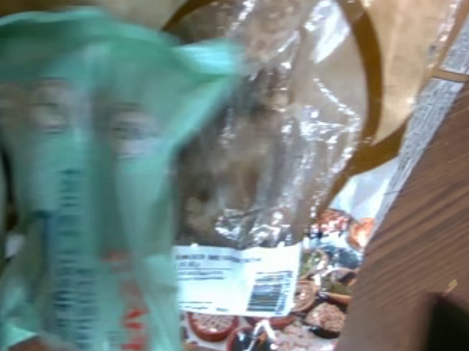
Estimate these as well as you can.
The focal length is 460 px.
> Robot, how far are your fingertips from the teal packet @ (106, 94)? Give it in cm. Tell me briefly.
Close to 6.1 cm.
